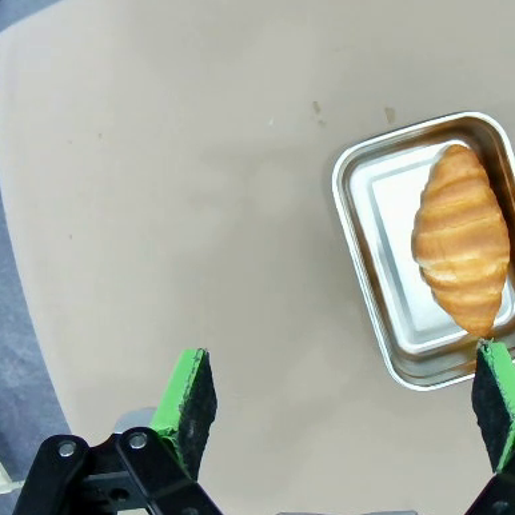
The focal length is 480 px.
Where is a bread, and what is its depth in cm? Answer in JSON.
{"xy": [459, 239], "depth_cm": 33.1}
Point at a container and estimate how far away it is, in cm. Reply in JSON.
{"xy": [379, 178], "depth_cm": 36.9}
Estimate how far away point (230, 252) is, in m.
0.386
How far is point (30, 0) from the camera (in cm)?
123.2
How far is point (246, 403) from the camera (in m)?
0.398
